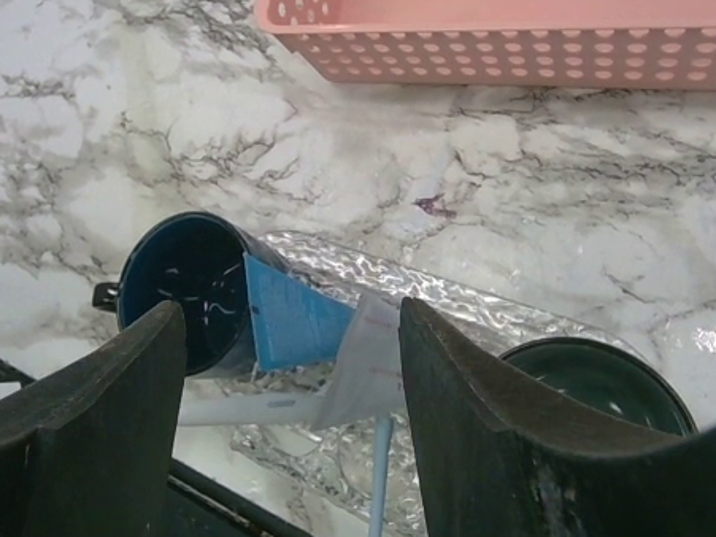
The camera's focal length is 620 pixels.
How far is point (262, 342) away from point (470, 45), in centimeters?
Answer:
The straight-line distance between point (262, 342) and point (470, 45) is 20.2 centimetres.
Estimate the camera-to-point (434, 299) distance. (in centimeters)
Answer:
Point (434, 299) has a depth from the camera of 37.4 centimetres.
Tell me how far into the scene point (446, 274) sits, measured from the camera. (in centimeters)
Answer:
Measured from the camera, point (446, 274) is 37.4 centimetres away.
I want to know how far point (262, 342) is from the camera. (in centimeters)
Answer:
The estimated depth of point (262, 342) from the camera is 23.9 centimetres.
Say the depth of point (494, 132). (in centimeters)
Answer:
From the lens, point (494, 132) is about 38.1 centimetres away.
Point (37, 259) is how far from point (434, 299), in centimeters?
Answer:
Point (37, 259) lies at a distance from point (434, 299) of about 32.8 centimetres.
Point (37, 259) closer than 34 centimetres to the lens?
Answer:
No
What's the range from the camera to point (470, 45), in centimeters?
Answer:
The distance from the camera to point (470, 45) is 33.5 centimetres.
